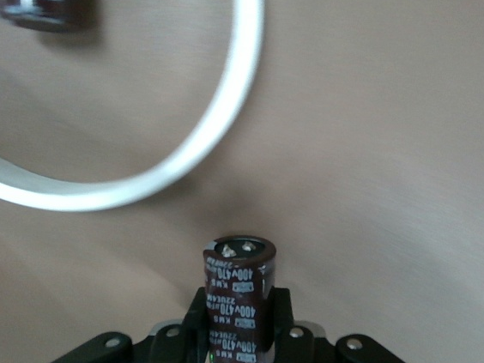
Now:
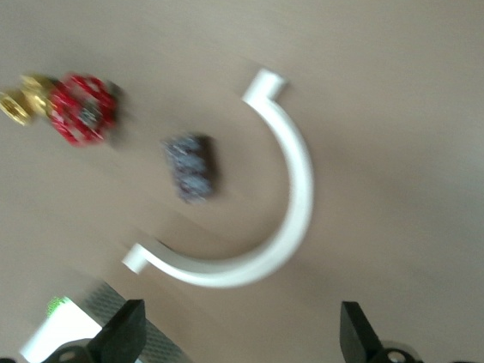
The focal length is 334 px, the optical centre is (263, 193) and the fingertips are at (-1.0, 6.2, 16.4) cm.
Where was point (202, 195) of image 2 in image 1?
[48, 26]
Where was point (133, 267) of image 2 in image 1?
out of view
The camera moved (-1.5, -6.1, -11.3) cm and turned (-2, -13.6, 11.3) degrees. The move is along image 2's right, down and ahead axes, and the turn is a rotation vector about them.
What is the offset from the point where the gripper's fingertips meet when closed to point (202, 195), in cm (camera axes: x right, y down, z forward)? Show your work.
In image 1: (48, 26)
Lens distortion: small
With the camera's turn undone = (48, 26) rotated by (2, 13.6, -11.3) degrees = (119, 66)
Shift in y = 66 - 195 = -129 px
Pixels from centre = 66 - 193 = -127 px
Depth = (focal length · move down - pixels from centre · move ahead) / shift = (334 · (-6.1) - (-127) · (-11.3)) / (-129) = (-2037.4 - 1435.1) / (-129) = -3472.5 / (-129) = 26.9 cm
Right of the camera = (x - centre x) · depth / focal length = (202 - 263) · 26.9 / 334 = -4.9 cm
Down from the camera = (y - centre y) · depth / focal length = (195 - 193) · 26.9 / 334 = 0.2 cm
From the fingertips = (right, down, depth) - fingertips = (-4.9, 0.2, 26.9) - (-1.0, 6.2, 16.4) = (-3.9, -6.0, 10.5) cm
Would the fingertips close on that exact spot? no
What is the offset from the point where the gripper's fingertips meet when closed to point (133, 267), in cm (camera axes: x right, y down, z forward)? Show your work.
In image 1: out of view, so can't triangulate
Depth by eye ≈ 27.7 cm
Right of the camera = (x - centre x) · depth / focal length = (133 - 263) · 27.7 / 334 = -10.8 cm
Down from the camera = (y - centre y) · depth / focal length = (267 - 193) · 27.7 / 334 = 6.1 cm
From the fingertips = (right, down, depth) - fingertips = (-10.8, 6.1, 27.7) - (-1.0, 6.2, 16.4) = (-9.8, -0.1, 11.3) cm
Would the fingertips close on that exact spot? no
